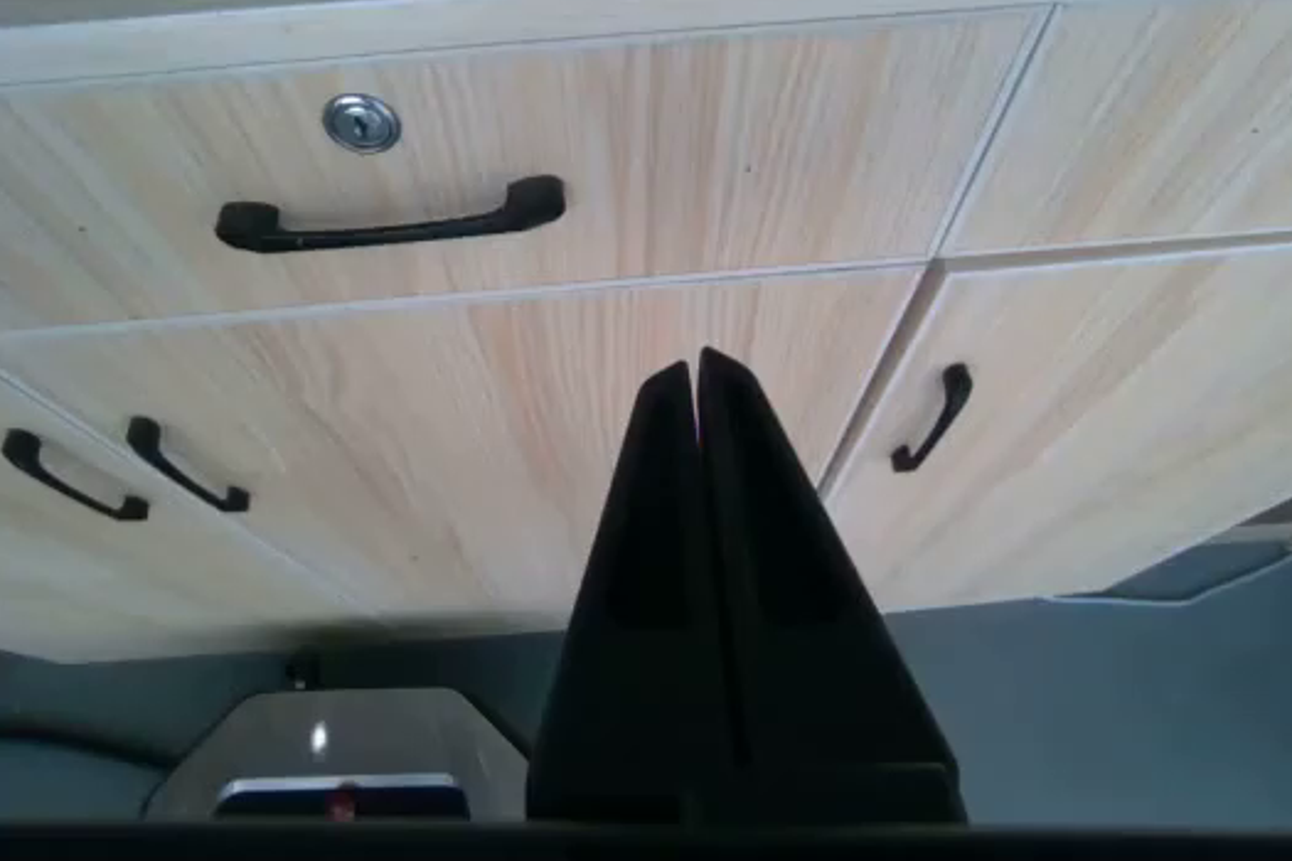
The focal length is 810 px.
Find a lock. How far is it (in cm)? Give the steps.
Position in the image: (365, 124)
Endpoints: (323, 124), (399, 124)
Size in the image = 399 − 323 = 76 px
Real size ≈ 2.4 cm
Distance = focal length × real size ÷ size in the image = 810 × 2.4 ÷ 76 = 25.6 cm
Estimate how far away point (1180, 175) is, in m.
0.331
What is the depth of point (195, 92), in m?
0.238
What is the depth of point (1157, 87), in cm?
28.5
